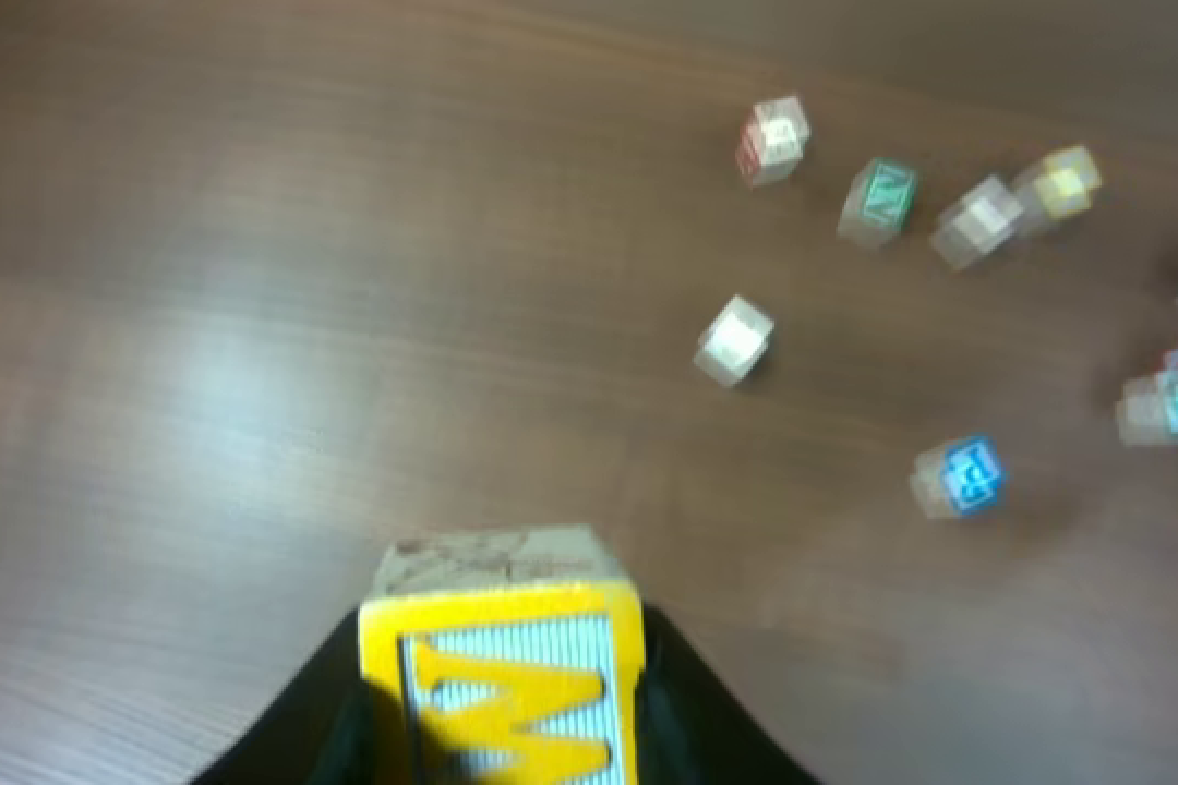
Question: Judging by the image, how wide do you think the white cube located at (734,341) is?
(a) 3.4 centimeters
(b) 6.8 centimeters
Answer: a

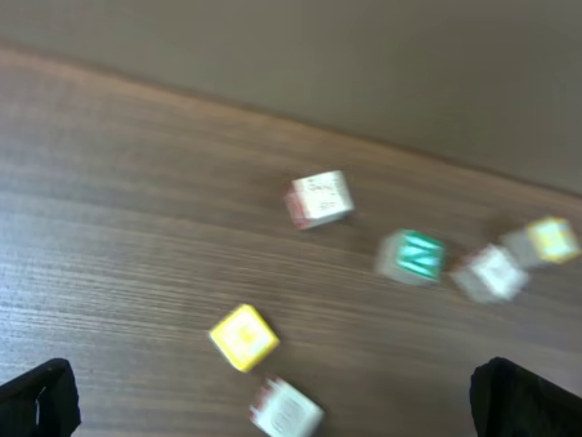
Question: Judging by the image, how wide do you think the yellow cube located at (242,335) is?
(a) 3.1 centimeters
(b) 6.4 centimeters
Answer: a

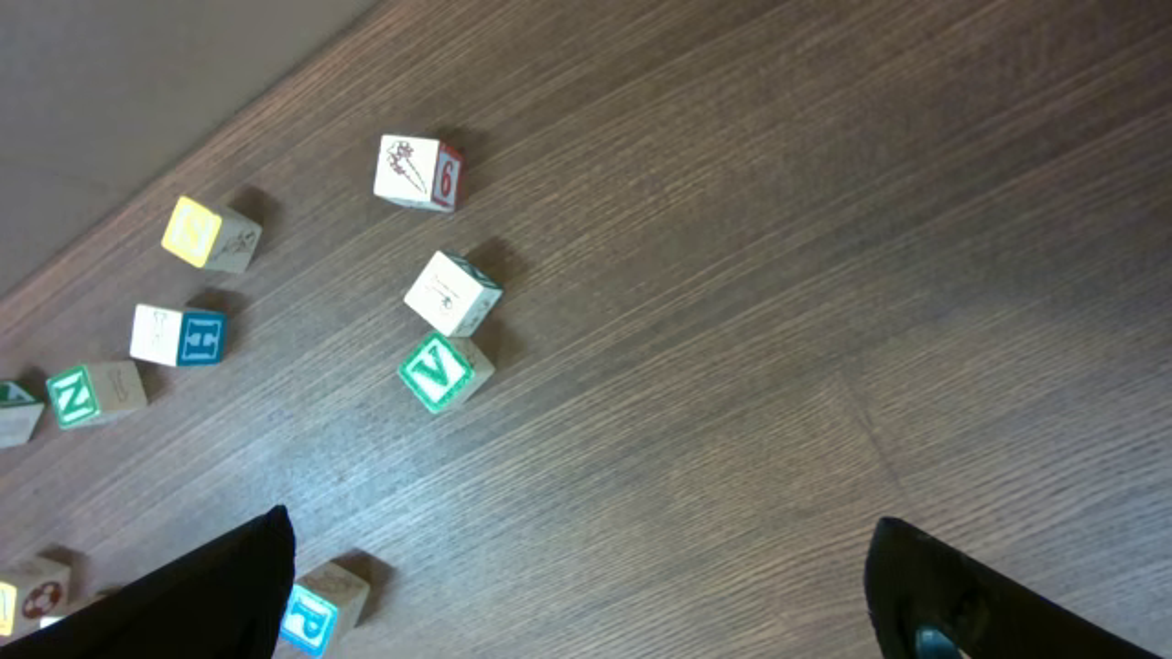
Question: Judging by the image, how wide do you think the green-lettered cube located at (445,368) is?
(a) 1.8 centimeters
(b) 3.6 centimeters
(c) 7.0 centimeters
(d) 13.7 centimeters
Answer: b

